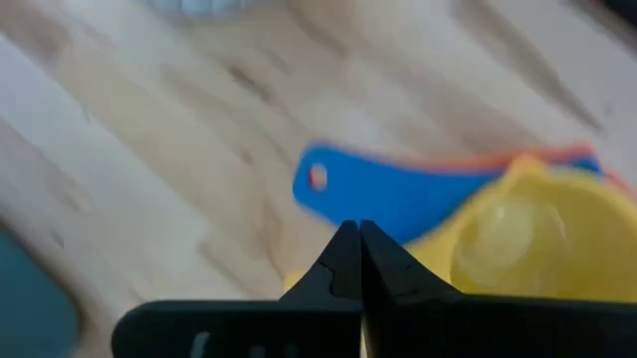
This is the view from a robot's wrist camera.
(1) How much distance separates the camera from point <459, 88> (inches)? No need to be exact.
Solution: Approx. 7 inches
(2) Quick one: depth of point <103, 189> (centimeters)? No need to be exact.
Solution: Approx. 21 centimeters
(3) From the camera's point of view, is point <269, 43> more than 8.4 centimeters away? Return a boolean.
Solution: True
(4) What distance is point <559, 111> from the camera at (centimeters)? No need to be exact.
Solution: Approx. 17 centimeters
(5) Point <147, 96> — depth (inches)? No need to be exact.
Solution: Approx. 8 inches
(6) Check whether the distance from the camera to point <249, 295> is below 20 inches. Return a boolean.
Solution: True
